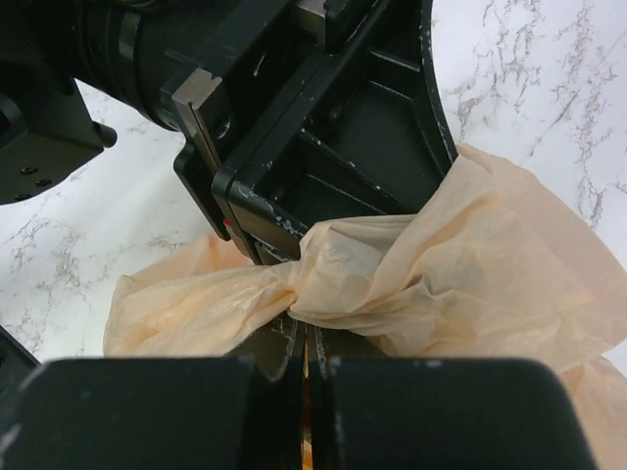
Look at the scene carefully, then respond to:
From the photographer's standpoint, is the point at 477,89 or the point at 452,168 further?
the point at 477,89

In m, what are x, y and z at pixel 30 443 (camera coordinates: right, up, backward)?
(-0.022, -0.016, -0.030)

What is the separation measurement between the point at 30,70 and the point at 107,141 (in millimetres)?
43

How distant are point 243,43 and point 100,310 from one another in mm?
328

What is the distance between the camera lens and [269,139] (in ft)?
0.31

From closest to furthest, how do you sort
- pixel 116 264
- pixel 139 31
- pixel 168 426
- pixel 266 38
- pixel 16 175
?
pixel 168 426 → pixel 266 38 → pixel 139 31 → pixel 16 175 → pixel 116 264

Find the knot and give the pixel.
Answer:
[295,291]

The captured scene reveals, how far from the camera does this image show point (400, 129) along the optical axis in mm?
118

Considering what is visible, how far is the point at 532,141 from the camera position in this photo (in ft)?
1.17

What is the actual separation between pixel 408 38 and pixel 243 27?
0.174 feet

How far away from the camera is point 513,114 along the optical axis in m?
0.36

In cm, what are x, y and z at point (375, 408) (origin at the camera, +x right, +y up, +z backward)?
(0.5, -1.4, -3.1)

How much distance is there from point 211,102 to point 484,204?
0.08 metres

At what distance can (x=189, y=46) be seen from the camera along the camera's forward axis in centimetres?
11.1

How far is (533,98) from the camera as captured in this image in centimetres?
36.2

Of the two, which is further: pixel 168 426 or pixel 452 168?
pixel 452 168

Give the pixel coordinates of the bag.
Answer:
[490, 264]

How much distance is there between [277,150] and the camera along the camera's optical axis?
94 mm

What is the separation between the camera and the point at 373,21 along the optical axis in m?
0.11
